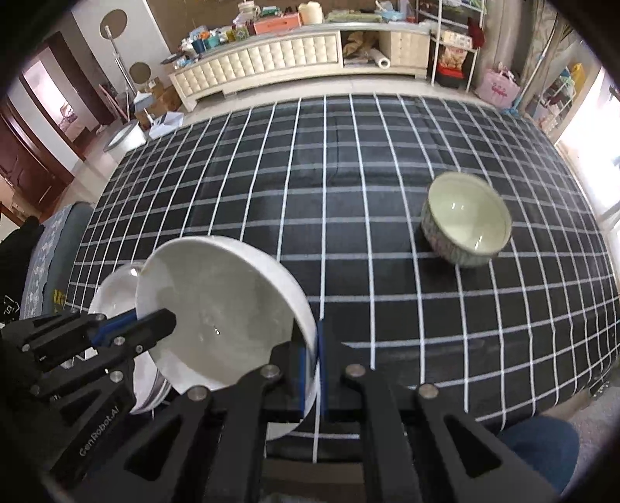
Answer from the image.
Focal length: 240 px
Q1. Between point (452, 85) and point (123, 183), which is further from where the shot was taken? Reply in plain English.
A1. Point (452, 85) is the more distant one.

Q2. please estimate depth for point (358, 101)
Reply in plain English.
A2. About 37.7 cm from the camera.

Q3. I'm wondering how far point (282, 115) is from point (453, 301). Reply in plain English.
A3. I'd say 41.8 cm.

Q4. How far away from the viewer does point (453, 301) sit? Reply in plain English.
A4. Approximately 21.8 cm.

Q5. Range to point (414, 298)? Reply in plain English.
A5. That's 22.8 cm.

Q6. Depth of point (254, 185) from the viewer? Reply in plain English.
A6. 31.9 cm or so.

